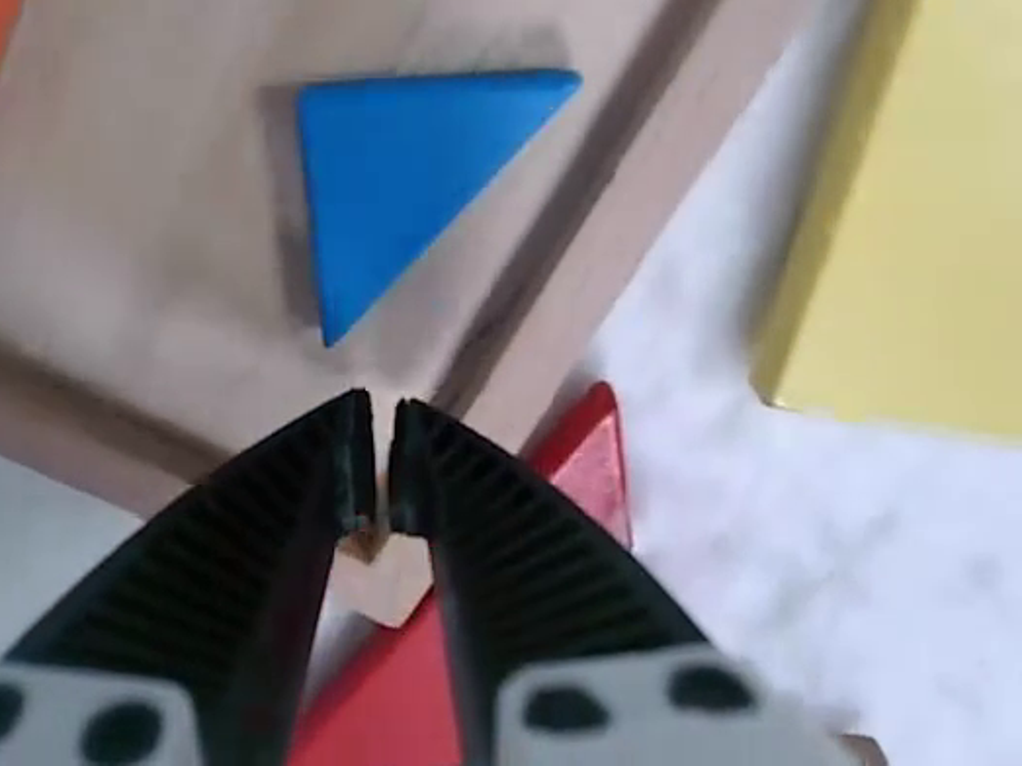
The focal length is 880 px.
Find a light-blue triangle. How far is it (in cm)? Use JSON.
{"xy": [399, 170], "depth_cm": 11.4}
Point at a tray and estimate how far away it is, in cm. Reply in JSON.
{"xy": [690, 81], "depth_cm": 11.0}
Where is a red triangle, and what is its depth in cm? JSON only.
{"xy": [393, 700], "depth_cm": 15.0}
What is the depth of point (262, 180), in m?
0.122
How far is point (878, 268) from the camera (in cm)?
11.6
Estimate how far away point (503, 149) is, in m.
0.113
